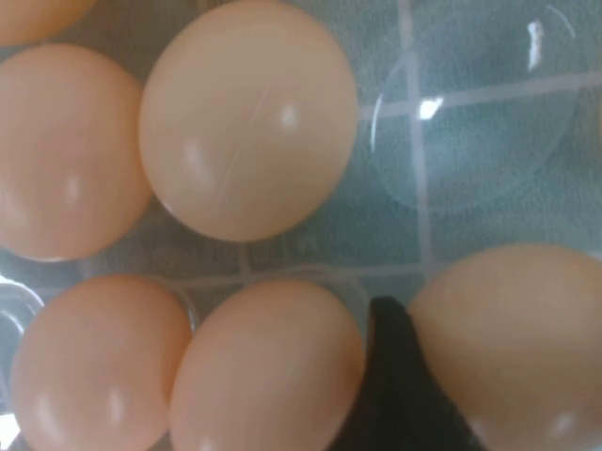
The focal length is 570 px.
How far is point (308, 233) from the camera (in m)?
0.144
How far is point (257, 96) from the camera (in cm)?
10.5
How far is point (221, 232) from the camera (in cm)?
12.0
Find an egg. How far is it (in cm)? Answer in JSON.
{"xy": [249, 113], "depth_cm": 10.6}
